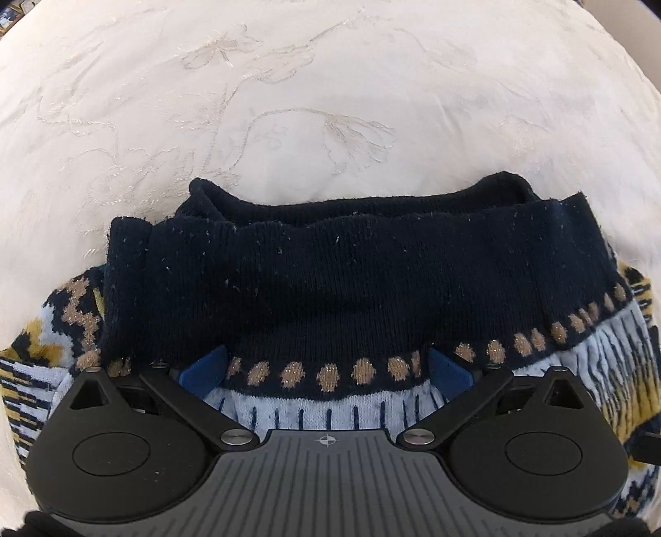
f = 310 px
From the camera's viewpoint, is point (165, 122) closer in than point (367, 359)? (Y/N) N.
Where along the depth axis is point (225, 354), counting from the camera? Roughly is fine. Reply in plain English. The camera sees point (225, 354) at a depth of 11 cm.
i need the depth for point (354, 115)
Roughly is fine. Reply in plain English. From the lens, point (354, 115) is about 16 cm away.
